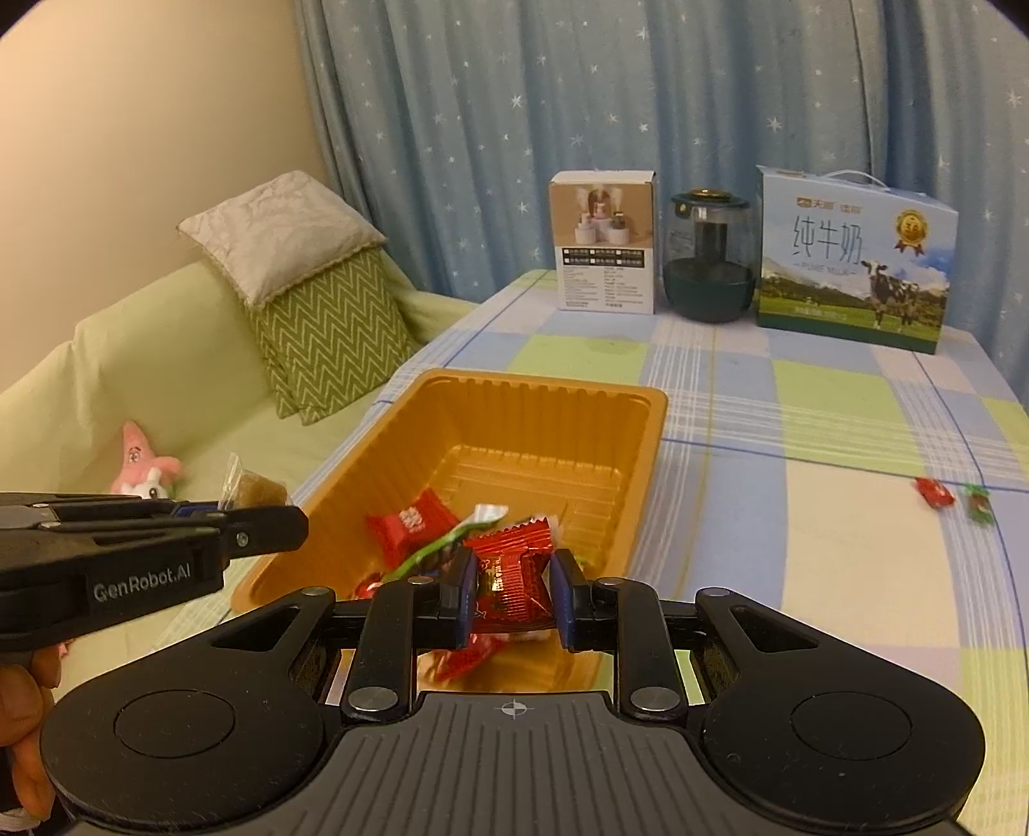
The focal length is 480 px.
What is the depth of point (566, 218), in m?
0.575
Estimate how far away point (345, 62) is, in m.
1.041
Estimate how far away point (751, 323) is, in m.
0.567
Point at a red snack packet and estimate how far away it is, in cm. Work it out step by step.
Location: (402, 532)
Opposite edges: (378, 543), (448, 509)
Apparent span = √((448 − 378)² + (543 − 509)²) = 78 px
True span ≈ 5.8 cm
Distance = focal length × true span / apparent span = 480 × 5.8 / 78 = 35.7 cm
